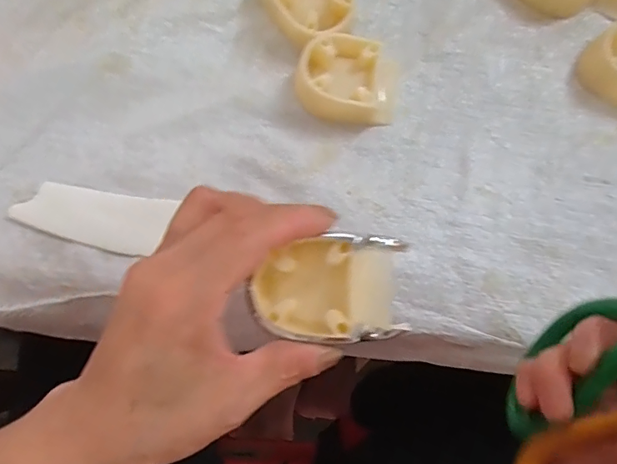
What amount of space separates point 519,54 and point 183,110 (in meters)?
0.214

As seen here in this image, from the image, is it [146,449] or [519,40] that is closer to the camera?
[146,449]

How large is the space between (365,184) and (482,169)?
0.070m

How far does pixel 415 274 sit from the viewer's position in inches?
10.38

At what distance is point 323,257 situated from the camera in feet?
0.671

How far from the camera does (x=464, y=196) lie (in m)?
0.277

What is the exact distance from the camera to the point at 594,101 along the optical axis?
0.292 m

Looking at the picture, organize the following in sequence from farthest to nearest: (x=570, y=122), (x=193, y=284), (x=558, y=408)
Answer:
(x=570, y=122)
(x=558, y=408)
(x=193, y=284)

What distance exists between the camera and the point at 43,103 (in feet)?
0.956

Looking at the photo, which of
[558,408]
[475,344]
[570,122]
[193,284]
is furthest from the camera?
[570,122]

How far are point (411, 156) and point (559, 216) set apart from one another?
91 mm

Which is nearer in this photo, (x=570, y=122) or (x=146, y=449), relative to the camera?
(x=146, y=449)

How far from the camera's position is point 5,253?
0.274 m

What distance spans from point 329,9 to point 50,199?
201 mm

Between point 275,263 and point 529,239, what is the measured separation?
15.3cm

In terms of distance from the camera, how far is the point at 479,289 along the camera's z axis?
0.262 metres

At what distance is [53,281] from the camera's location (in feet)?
0.903

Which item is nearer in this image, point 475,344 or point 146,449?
point 146,449

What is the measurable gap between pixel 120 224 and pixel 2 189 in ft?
0.243

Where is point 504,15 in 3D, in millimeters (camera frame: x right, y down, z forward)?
(128, -141, 309)

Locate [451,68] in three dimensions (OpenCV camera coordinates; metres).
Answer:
(0.090, -0.103, 0.299)

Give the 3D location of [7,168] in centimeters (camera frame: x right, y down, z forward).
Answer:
(-18.1, -3.8, 28.5)

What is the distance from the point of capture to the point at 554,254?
0.877ft
